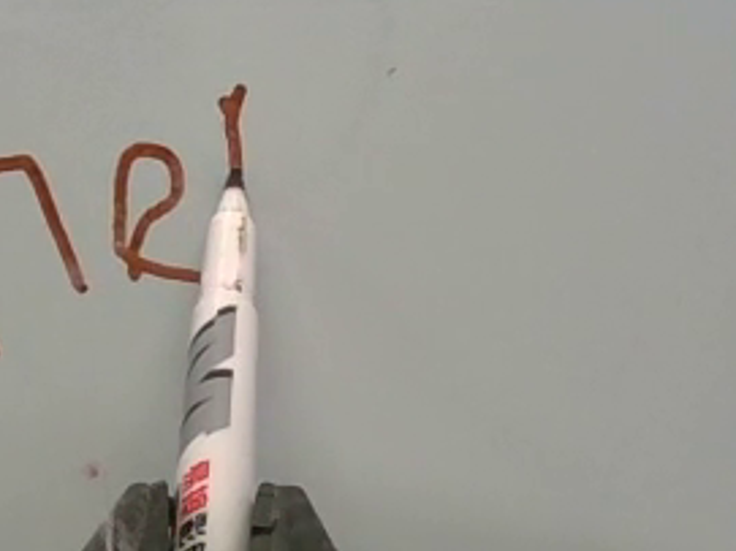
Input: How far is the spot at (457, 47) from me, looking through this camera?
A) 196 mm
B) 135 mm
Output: A)
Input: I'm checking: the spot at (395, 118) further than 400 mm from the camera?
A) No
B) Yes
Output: A)
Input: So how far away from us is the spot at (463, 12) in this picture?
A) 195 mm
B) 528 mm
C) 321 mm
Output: A)
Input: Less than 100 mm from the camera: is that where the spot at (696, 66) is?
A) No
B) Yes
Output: A)
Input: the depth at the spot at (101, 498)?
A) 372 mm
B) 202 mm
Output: B)
